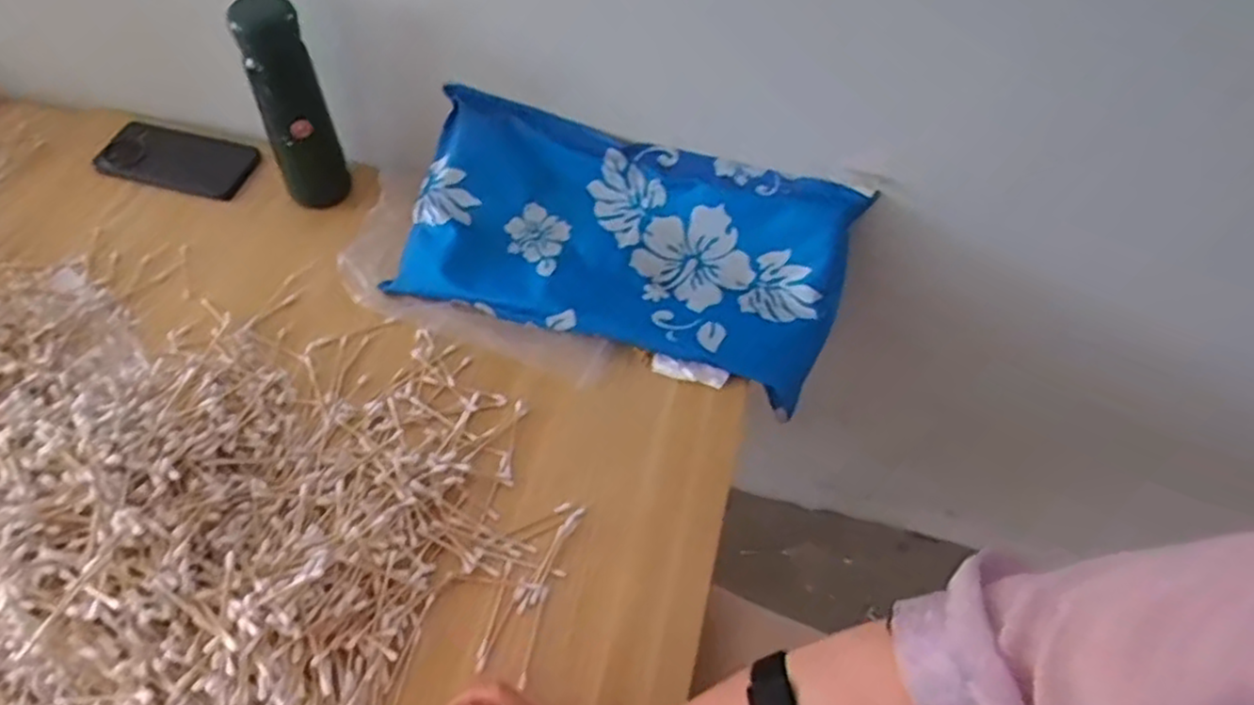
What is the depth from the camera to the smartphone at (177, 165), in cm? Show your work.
Edges: (106, 145), (249, 176)
Physical size across the line of sight ~ 14.5 cm
Size in pixels = sqrt((249 - 106)**2 + (176 - 145)**2) = 146 px
Focal length ~ 740 px
Distance = focal length * physical size / size in pixels = 740 * 14.5 / 146 = 73.5 cm
